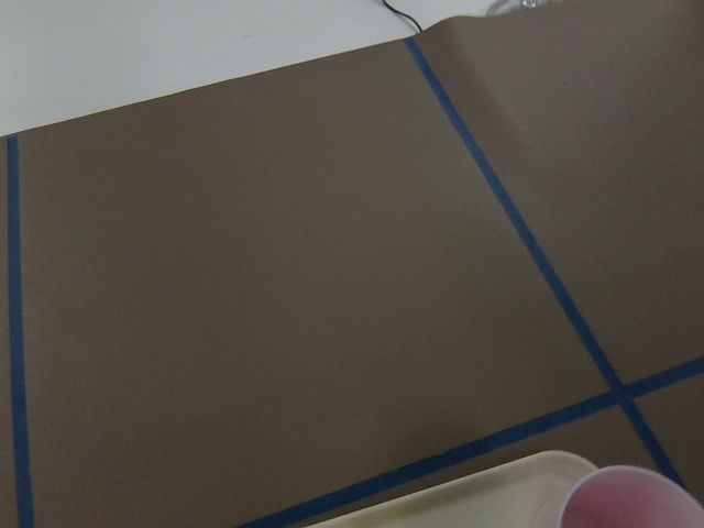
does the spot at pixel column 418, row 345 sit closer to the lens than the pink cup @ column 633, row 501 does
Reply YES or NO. NO
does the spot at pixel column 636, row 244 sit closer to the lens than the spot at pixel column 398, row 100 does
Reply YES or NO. YES
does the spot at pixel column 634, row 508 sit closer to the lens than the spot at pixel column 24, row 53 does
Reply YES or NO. YES
